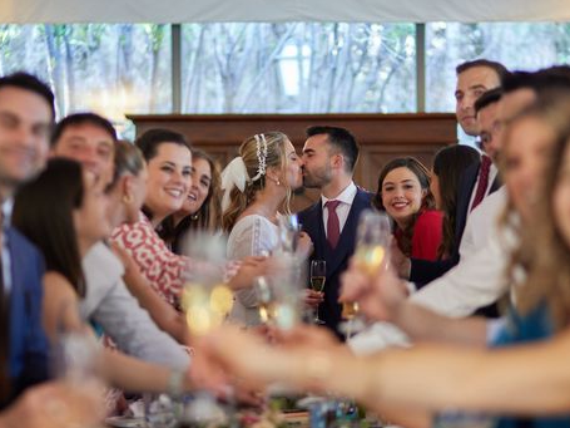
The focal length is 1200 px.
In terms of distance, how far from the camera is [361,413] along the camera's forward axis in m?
3.66

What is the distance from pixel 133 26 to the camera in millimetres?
10438

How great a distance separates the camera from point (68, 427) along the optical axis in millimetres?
1640

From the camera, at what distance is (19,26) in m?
10.4

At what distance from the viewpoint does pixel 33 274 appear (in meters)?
2.78

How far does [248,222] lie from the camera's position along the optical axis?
547 cm

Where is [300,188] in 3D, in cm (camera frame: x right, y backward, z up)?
(11, -842, 17)

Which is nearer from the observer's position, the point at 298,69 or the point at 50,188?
the point at 50,188

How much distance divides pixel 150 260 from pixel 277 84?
619 centimetres

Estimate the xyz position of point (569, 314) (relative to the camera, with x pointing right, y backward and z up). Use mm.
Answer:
(486, -2050, -171)

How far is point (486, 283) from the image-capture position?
3.14m

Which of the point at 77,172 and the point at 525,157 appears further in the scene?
the point at 77,172

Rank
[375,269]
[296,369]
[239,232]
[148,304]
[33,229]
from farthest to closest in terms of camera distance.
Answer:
[239,232]
[148,304]
[33,229]
[375,269]
[296,369]

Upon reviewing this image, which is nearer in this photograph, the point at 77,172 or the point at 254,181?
the point at 77,172

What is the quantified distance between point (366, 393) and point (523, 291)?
2.29ft

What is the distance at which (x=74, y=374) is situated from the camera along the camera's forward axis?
1715 mm

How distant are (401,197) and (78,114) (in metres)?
3.10

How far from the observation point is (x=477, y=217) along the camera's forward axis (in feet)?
12.5

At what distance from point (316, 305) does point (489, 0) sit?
531 centimetres

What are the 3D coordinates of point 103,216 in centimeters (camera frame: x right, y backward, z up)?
(-49, -323, -1)

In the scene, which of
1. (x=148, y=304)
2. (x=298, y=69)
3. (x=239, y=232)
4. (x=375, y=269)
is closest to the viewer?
(x=375, y=269)

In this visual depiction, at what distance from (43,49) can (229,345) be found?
9.07 m

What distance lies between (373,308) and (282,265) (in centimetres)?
42
